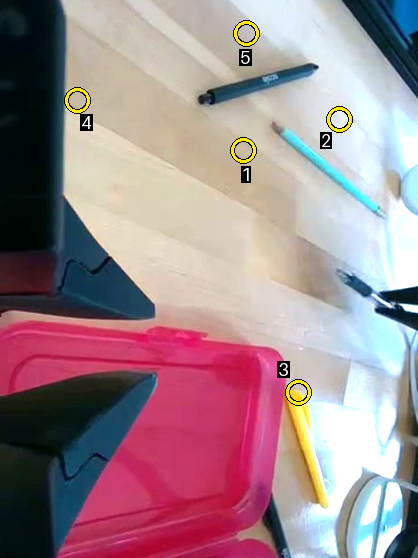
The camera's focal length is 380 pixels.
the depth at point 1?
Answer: about 30.0 centimeters
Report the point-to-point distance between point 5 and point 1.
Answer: about 9.2 centimeters
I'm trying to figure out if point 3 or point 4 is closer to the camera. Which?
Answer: point 4
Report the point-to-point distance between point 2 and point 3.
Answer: about 26.6 centimeters
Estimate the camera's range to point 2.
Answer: about 37.9 centimeters
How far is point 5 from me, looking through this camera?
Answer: about 30.2 centimeters
